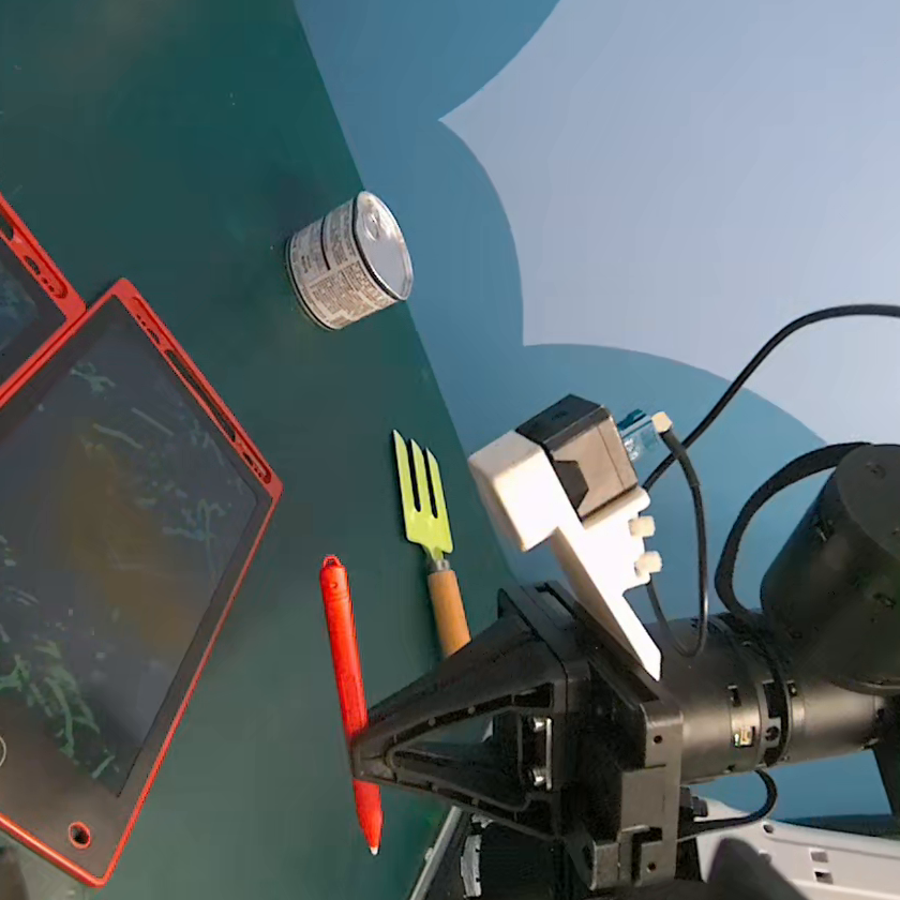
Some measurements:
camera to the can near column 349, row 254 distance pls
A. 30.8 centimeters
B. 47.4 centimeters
B.
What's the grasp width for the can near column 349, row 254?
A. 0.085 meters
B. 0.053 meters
A.
